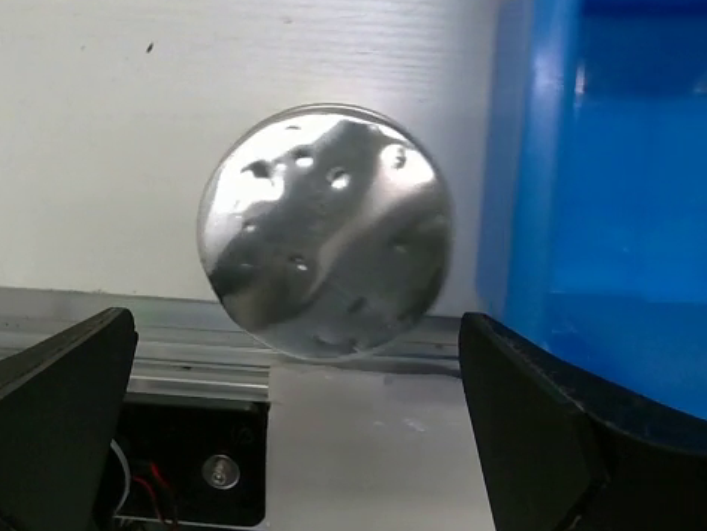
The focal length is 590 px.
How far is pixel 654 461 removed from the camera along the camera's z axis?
6.5 centimetres

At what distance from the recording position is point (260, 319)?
0.441 feet

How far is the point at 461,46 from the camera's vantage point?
0.26 m

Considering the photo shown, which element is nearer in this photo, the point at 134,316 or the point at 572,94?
the point at 572,94

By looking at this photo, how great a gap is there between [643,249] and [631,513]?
0.23 m

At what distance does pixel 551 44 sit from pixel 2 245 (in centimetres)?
27.1

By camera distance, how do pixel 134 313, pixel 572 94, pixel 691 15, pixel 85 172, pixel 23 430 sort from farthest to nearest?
pixel 134 313
pixel 85 172
pixel 691 15
pixel 572 94
pixel 23 430

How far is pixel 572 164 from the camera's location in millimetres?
269

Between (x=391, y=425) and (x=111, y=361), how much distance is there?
19.6 cm

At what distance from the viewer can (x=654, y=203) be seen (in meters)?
0.27

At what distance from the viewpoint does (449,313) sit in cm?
28.9

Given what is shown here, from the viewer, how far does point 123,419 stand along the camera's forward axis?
300 millimetres

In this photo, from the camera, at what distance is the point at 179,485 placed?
1.019ft

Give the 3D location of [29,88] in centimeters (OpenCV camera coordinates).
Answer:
(-15.5, -8.4, 26.7)

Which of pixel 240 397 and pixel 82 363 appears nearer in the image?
pixel 82 363

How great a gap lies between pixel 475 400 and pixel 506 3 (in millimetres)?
189

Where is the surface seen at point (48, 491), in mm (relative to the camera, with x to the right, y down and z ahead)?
(-55, 41, 102)

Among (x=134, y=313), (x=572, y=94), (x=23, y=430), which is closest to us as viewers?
(x=23, y=430)

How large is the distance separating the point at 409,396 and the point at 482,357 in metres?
0.17

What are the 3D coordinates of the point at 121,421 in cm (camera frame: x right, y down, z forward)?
(-12.2, 8.2, 30.0)

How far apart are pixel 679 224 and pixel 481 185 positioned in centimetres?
9.1

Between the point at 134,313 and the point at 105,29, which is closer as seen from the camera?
the point at 105,29

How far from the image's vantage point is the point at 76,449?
113mm
